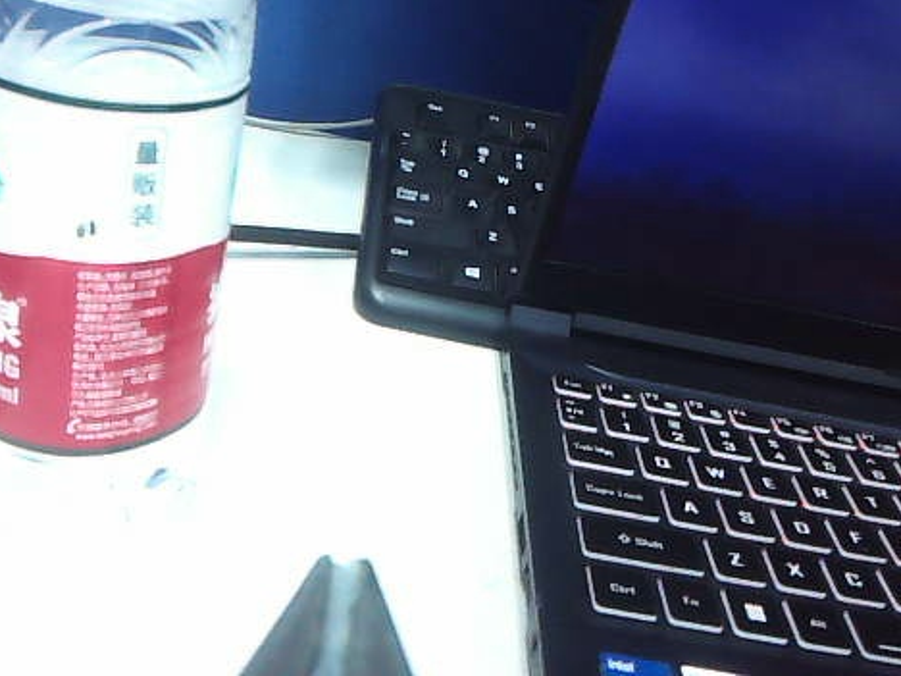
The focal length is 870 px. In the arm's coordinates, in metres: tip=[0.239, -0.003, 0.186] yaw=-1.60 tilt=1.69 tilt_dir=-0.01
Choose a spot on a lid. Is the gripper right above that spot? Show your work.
Lid: at (817, 41)
Going straight down, the gripper lands: below the image
Error right in the image: about 0.127 m
Error up in the image: about 0.206 m
Image right, in the arm's axes = (cos(yaw), sin(yaw)) = (cos(-1.60), sin(-1.60)) = (-0.029, -1.000)
Image up, in the arm's axes = (-sin(yaw), cos(yaw)) = (1.000, -0.029)
Move = error right * image right + error up * image up = 0.127 * (-0.029, -1.000) + 0.206 * (1.000, -0.029) = (0.202, -0.133) m
New position = tip + move = (0.239, -0.003) + (0.202, -0.133) = (0.441, -0.136) m
Length of the move = sqrt(0.202^2 + (-0.133)^2) = 0.242 m
Lined up (within 0.02 m)? 0.242 >= 0.02, so no
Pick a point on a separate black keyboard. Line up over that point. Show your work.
Separate black keyboard: at (451, 205)
Going straight down, the gripper lands: below the image
Error right in the image: about 0.030 m
Error up in the image: about 0.295 m
Image right, in the arm's axes = (cos(yaw), sin(yaw)) = (cos(-1.60), sin(-1.60)) = (-0.029, -1.000)
Image up, in the arm's axes = (-sin(yaw), cos(yaw)) = (1.000, -0.029)
Move = error right * image right + error up * image up = 0.030 * (-0.029, -1.000) + 0.295 * (1.000, -0.029) = (0.294, -0.039) m
New position = tip + move = (0.239, -0.003) + (0.294, -0.039) = (0.533, -0.042) m
Length of the move = sqrt(0.294^2 + (-0.039)^2) = 0.297 m
Lined up to begin with (within 0.02 m)? 0.297 >= 0.02, so no
